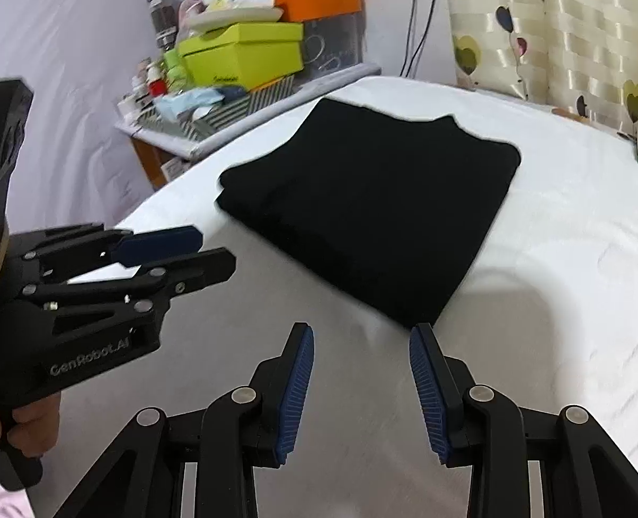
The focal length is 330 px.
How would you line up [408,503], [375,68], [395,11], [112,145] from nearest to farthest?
[408,503], [395,11], [375,68], [112,145]

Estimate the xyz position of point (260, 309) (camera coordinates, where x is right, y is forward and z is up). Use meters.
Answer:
(-0.037, 0.204, -0.032)

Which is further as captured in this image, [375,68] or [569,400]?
[375,68]

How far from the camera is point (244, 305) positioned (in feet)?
0.69

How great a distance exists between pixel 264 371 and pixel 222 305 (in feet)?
0.43

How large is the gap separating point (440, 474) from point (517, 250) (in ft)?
0.50

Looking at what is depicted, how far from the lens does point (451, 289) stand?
17.4cm

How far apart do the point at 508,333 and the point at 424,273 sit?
0.06 m

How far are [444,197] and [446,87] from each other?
33.9 cm

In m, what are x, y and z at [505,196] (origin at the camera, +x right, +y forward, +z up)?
(0.152, 0.233, 0.051)

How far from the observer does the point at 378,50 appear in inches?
25.23

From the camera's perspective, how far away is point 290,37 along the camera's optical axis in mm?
509

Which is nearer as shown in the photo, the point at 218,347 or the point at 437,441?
the point at 437,441

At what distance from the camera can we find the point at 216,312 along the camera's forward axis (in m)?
0.21

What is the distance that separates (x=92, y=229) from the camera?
163 millimetres

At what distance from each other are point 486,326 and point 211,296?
17.7 cm

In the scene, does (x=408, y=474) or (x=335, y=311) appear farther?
(x=335, y=311)

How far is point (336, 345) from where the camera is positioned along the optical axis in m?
0.18

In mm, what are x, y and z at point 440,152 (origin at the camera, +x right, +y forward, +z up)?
(98, 245, 88)

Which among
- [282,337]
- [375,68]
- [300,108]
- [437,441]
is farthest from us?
[375,68]

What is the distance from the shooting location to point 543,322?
153mm

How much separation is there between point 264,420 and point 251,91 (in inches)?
21.92

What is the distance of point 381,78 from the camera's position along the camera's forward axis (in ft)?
1.66
